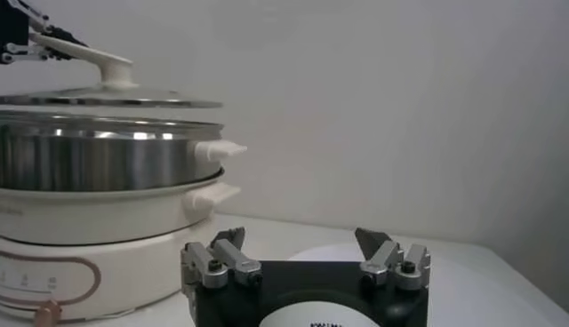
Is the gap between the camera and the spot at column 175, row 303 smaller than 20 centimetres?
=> no
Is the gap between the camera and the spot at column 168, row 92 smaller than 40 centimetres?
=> no
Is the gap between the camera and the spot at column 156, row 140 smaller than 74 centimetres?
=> yes
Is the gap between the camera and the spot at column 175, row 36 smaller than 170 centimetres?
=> yes
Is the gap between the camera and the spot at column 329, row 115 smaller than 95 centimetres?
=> yes
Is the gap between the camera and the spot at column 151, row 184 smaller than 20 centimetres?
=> no
